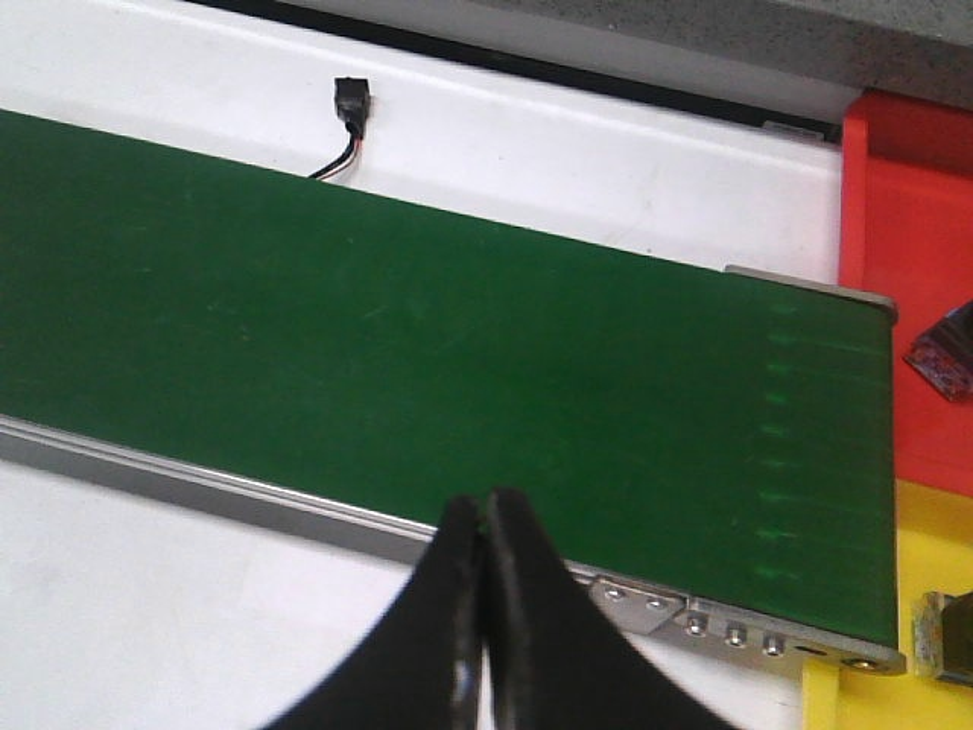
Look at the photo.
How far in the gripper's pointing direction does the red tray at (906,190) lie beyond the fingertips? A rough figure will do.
37 centimeters.
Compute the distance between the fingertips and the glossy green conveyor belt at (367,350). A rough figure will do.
21 centimeters.
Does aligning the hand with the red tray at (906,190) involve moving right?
Yes.
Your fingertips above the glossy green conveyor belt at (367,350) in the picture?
No.
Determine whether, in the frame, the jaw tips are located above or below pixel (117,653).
Above.
